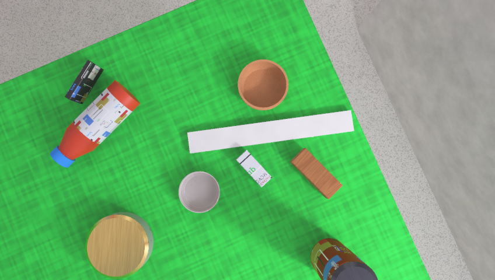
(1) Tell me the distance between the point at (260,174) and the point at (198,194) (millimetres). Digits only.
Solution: 94
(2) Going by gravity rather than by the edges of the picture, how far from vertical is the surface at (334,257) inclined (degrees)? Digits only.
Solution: 0
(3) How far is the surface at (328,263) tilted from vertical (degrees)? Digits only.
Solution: 0
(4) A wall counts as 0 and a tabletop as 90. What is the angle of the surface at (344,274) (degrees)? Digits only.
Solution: 89
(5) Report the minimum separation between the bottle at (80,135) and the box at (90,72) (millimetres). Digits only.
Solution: 19
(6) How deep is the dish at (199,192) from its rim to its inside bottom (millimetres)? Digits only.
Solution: 17
